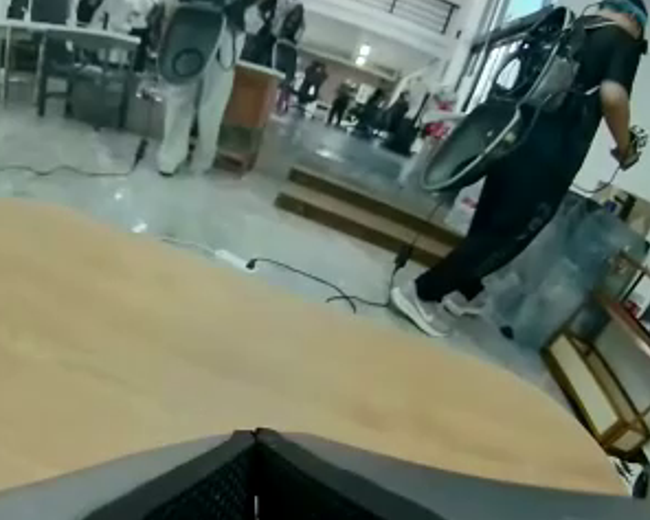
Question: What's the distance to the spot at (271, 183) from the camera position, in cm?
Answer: Roughly 240.9 cm.

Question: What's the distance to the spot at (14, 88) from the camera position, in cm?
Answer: Roughly 221.1 cm.

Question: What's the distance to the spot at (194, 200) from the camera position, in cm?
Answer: Roughly 163.7 cm.

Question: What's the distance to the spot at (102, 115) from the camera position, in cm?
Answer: Roughly 226.0 cm.

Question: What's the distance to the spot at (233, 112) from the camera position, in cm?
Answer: Roughly 206.7 cm.

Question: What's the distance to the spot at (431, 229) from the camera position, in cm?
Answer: Roughly 235.2 cm.

